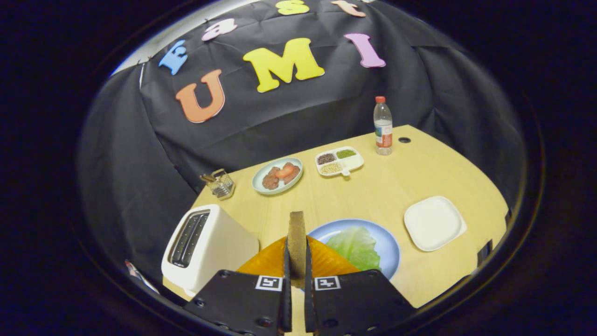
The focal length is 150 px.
<question>How far apart are the blue plate at x=389, y=242 and the wooden table at x=373, y=196 in real space, point to point? [inches] Tell me briefly.</question>
<answer>Estimated: 6.6 inches.</answer>
<question>What depth does the camera see the wooden table at x=373, y=196 at? [inches] Tell me briefly.</question>
<answer>The camera is 14.1 inches from the wooden table at x=373, y=196.</answer>
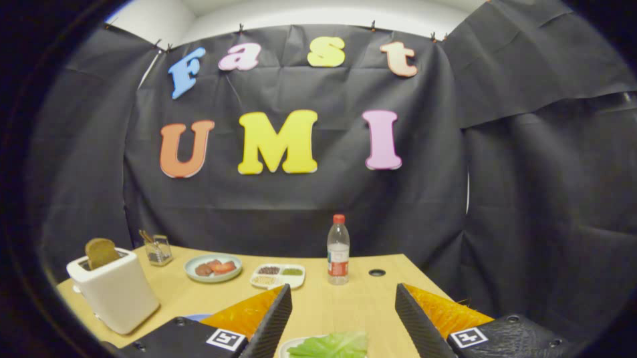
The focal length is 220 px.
<question>How far apart are the red cap at x=339, y=220 and point x=446, y=81 in real space, point to point? [inches] Tell me briefly.</question>
<answer>Estimated: 38.7 inches.</answer>
<question>What depth does the camera see the red cap at x=339, y=220 at? [inches] Tell me briefly.</question>
<answer>The camera is 22.1 inches from the red cap at x=339, y=220.</answer>
